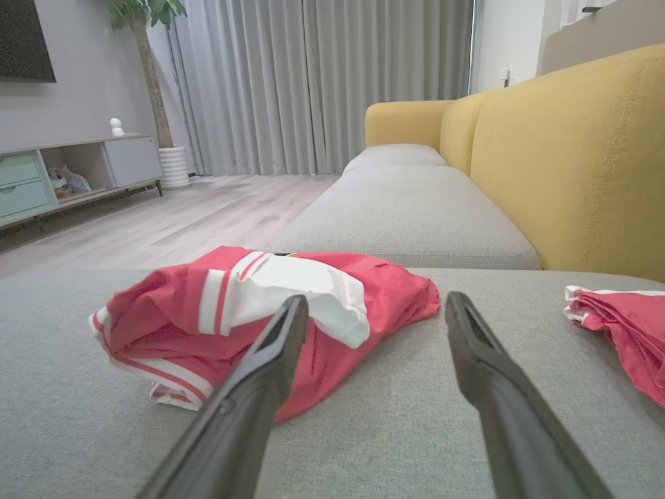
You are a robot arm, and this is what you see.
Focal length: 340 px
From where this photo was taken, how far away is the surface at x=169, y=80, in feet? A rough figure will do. 12
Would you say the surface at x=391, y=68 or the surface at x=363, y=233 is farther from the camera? surface at x=391, y=68
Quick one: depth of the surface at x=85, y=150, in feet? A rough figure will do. 8
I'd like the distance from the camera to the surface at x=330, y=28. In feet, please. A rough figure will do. 11
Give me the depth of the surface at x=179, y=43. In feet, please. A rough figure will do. 12
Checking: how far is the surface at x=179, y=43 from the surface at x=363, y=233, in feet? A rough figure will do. 13
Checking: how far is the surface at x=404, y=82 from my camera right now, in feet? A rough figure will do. 11
